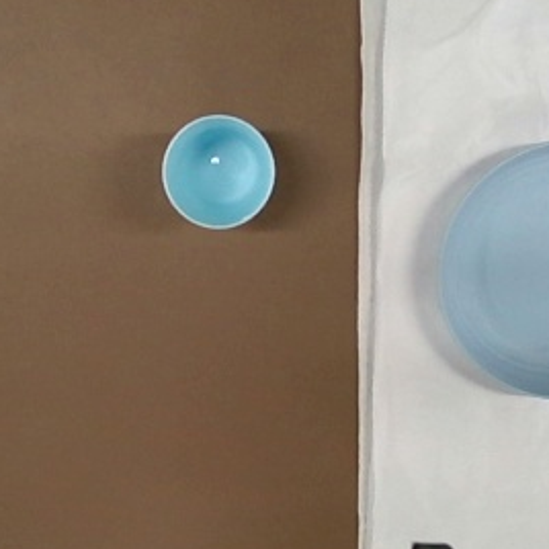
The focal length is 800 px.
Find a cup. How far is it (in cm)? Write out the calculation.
Location: (220, 173)
Opposite edges: (162, 172), (275, 172)
Size in pixels = 275 - 162 = 113 px
Actual size ≈ 8.3 cm
Depth = focal length × actual size / size in pixels = 800 × 8.3 / 113 = 58.8 cm
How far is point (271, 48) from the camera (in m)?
0.608
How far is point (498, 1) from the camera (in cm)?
59.4
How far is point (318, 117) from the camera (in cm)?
61.4
